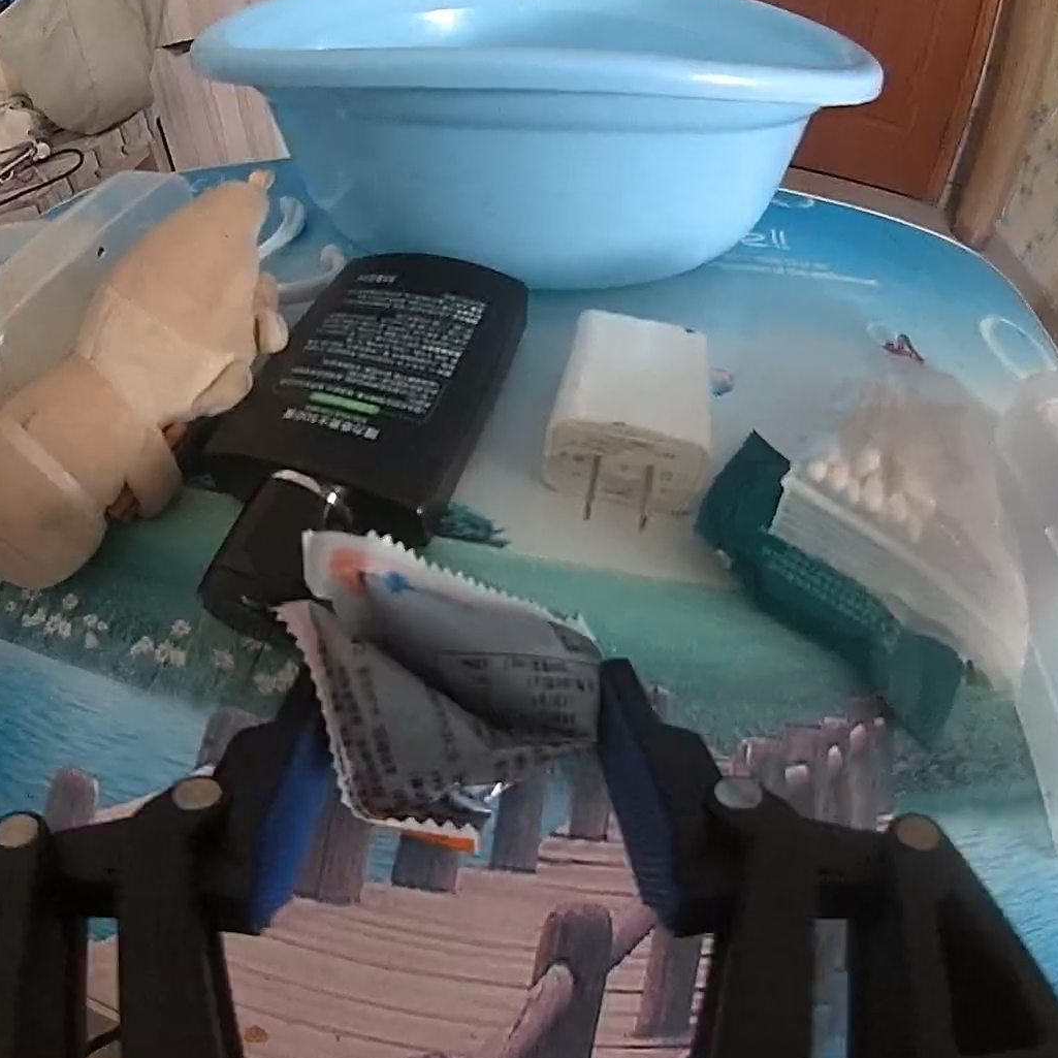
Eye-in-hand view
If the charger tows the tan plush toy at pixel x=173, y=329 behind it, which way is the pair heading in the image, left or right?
right
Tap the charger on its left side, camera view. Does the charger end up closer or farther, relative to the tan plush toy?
farther
